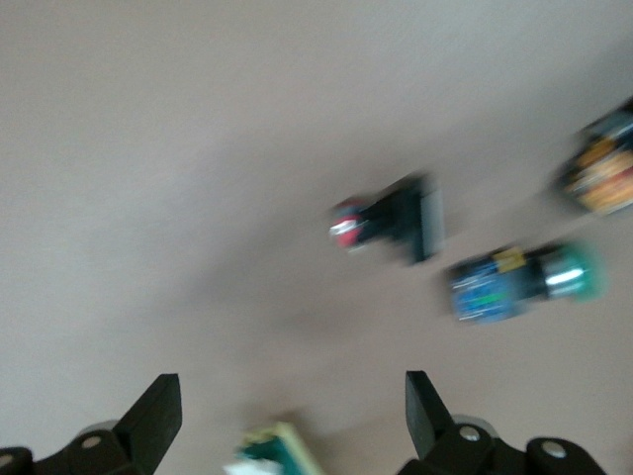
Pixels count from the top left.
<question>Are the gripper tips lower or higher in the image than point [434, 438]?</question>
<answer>higher</answer>
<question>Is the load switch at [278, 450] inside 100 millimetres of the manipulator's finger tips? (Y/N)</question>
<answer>N</answer>
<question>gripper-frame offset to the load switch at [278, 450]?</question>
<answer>left by 22 millimetres, down by 133 millimetres and forward by 138 millimetres</answer>
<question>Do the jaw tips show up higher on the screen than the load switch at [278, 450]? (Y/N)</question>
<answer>Y</answer>
